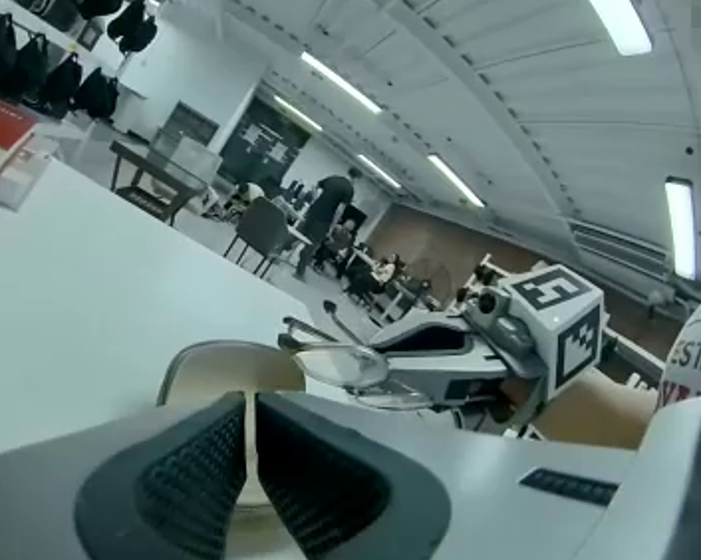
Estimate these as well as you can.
[request] What's the distance to pixel 249,128 from the camera position?
(a) 7.94 m
(b) 15.62 m
(c) 4.03 m
(d) 2.05 m
[reply] c
[request] From the camera, how far is pixel 437,48?
(a) 16.47 m
(b) 8.52 m
(c) 4.41 m
(d) 2.28 m
[reply] d
[request] What's the z-distance of the case located at 213,374 from the camera?
(a) 0.48 m
(b) 0.22 m
[reply] b
[request] quick check: pixel 130,187 or pixel 445,104 closer to cam?
(a) pixel 130,187
(b) pixel 445,104
[reply] a
[request] If you measured straight from the case located at 213,374 to pixel 356,275 with a ruler, what would you get?
(a) 8.77 m
(b) 2.40 m
(c) 4.59 m
(d) 16.75 m
[reply] c
[request] Depth reading at pixel 429,370?
(a) 0.83 m
(b) 0.42 m
(c) 0.21 m
[reply] c
[request] Estimate the camera's range to pixel 249,70.
(a) 6.01 m
(b) 9.51 m
(c) 2.41 m
(d) 3.80 m
[reply] d
[request] Please give distance of pixel 130,187 from pixel 437,48.
(a) 12.96 m
(b) 2.81 m
(c) 6.03 m
(d) 27.85 m
[reply] b
